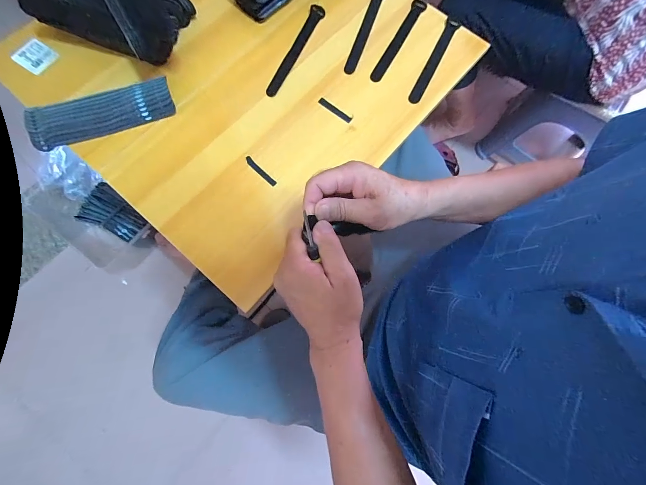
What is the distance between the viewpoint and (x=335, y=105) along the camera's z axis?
1.516ft

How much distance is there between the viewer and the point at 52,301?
78.6 centimetres

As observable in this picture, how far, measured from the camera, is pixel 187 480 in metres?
0.870

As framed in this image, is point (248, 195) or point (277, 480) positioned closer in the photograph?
point (248, 195)

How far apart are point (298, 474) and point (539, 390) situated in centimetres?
104.5

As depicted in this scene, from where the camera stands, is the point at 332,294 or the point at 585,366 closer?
the point at 585,366

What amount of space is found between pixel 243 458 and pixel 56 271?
0.805 m

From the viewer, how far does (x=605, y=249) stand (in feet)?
0.610

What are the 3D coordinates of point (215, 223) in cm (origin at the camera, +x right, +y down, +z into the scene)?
(-14.8, -2.6, 40.1)

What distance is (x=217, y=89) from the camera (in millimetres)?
467

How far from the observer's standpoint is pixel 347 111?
45.8 centimetres

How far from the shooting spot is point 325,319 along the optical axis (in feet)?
0.889

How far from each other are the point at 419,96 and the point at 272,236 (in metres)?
0.329

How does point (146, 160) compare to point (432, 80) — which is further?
point (432, 80)

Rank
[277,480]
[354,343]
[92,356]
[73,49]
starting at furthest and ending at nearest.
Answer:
[277,480] → [92,356] → [73,49] → [354,343]

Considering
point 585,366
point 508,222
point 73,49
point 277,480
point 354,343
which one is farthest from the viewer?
point 277,480

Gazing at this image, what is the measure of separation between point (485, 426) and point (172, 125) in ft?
1.679

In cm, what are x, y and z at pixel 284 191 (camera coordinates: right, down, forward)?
(-5.5, -7.3, 41.9)

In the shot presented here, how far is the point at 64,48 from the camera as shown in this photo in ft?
1.530

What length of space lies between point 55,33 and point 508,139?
3.743ft

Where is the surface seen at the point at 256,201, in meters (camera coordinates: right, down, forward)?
(-0.094, -0.058, 0.415)

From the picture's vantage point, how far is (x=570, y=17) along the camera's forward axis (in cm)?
62.9

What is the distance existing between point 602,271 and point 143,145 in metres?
0.529
